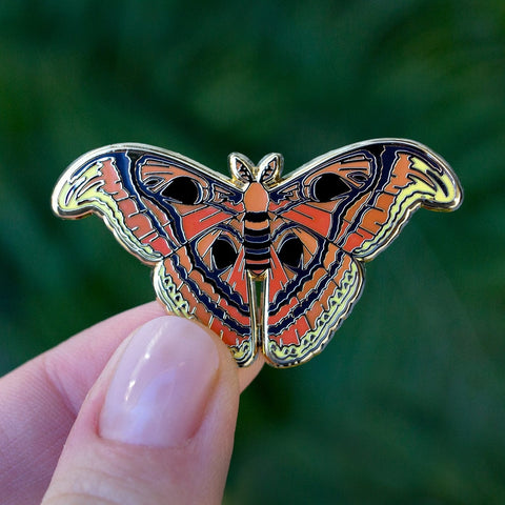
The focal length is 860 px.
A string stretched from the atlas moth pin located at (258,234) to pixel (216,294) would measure 0.009 metres.
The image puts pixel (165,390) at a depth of 0.097 metres.
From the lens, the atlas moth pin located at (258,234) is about 0.106 metres away.
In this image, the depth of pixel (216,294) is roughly 0.107 metres.
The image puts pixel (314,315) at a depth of 0.108 metres.
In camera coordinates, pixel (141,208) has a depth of 0.104 metres.
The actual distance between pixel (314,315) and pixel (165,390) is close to 0.022 metres.
